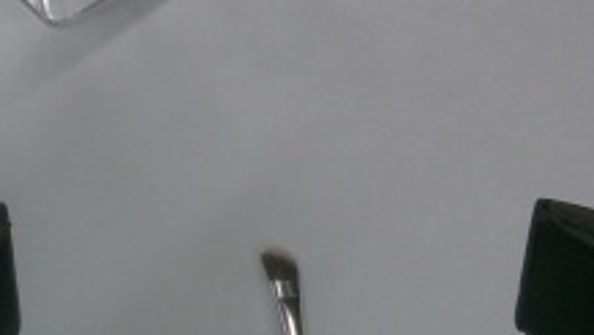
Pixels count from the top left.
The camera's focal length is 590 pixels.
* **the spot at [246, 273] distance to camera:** 20.6 centimetres
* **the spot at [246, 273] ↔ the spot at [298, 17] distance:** 12.8 centimetres
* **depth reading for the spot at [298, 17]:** 27.6 centimetres
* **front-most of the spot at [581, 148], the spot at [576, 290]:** the spot at [576, 290]
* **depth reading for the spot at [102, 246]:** 20.4 centimetres
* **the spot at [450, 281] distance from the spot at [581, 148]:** 8.4 centimetres
